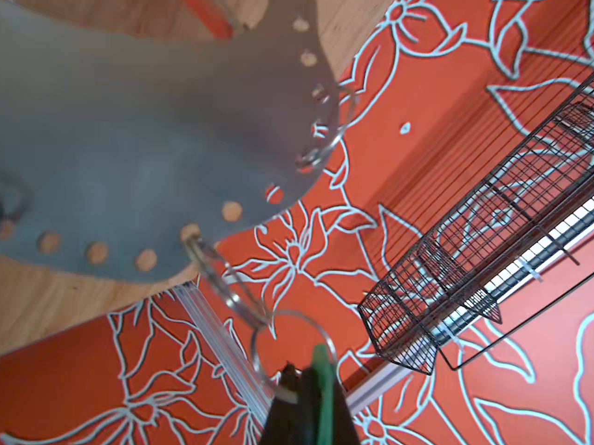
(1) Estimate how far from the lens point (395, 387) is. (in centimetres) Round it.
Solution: roughly 57 cm
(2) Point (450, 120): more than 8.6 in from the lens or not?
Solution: yep
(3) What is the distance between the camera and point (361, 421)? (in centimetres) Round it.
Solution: roughly 61 cm
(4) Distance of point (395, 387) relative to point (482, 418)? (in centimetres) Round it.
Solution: roughly 14 cm
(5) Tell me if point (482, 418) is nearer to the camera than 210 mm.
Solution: nope
